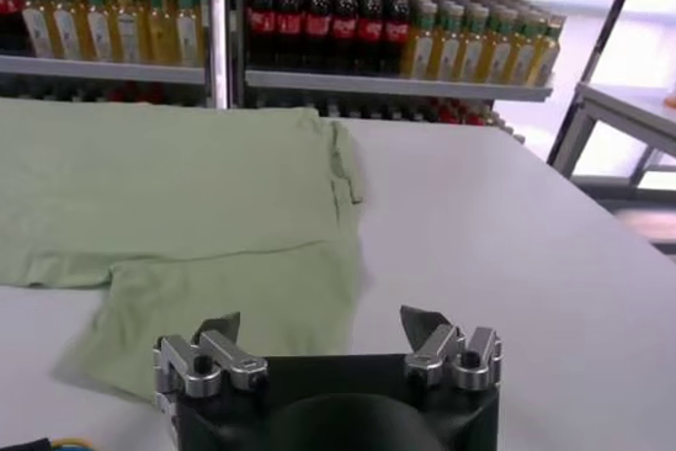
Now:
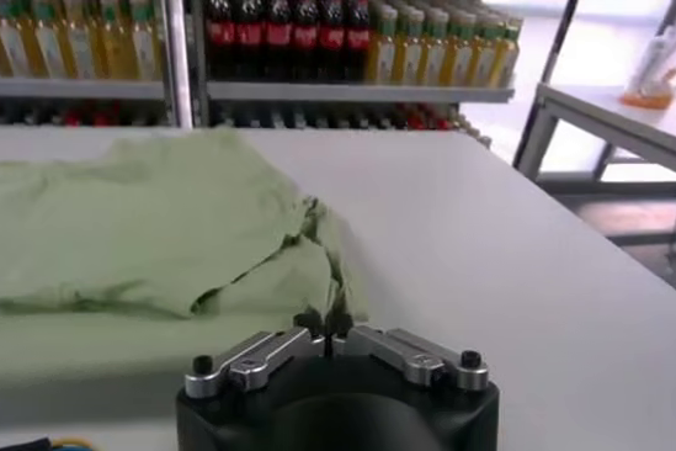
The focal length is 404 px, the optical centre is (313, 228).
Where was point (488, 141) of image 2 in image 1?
[522, 139]
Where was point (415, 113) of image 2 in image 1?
[448, 109]
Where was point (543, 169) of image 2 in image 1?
[577, 173]
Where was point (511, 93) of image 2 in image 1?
[549, 91]
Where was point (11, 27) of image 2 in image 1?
[66, 11]
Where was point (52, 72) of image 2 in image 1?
[100, 54]
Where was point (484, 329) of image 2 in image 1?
[511, 311]
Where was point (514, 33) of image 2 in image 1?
[555, 31]
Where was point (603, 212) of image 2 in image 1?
[639, 220]
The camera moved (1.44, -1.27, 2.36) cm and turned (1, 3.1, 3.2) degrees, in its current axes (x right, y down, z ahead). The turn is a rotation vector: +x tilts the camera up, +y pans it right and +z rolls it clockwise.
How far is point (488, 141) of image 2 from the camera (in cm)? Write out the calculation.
Same point in image 1: (522, 139)
Lens distortion: small
Without the rotation = (522, 139) rotated by (-1, -3.1, -3.2) degrees = (489, 138)
Disparity in y = 138 - 141 = -3 px, too small to triangulate
Depth ≈ 126.0 cm
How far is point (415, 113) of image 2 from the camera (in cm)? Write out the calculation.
Same point in image 1: (448, 109)
Lens distortion: small
Without the rotation = (448, 109) rotated by (-1, -3.1, -3.2) degrees = (417, 112)
Disparity in x = 417 - 415 = 2 px, too small to triangulate
Depth ≈ 133.6 cm
